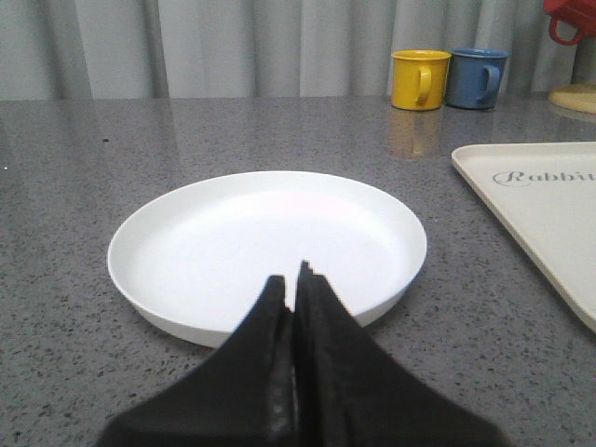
1. What's the range from the camera to point (211, 241)? Tell me briefly.
It's about 303 millimetres away.
2. What distance separates point (101, 382) from the camera? Tell me briefly.
It's roughly 196 millimetres from the lens.
3. distance from camera to point (32, 320)? Tell me briefly.
Around 235 millimetres.
4. Give the depth of point (214, 185) relative to the camera. Tell me briefly.
Its depth is about 349 millimetres.
